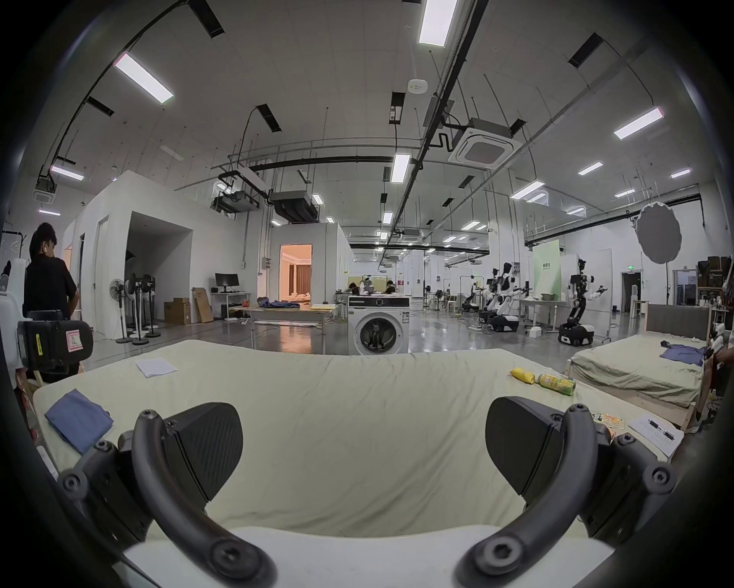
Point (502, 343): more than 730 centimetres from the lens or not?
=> No
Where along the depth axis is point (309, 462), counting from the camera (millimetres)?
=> Around 351 millimetres
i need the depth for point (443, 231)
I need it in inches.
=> Around 338.3 inches
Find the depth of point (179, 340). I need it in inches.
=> Around 110.7 inches
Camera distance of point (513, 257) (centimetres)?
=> Around 609.1 centimetres
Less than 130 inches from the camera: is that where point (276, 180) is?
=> No
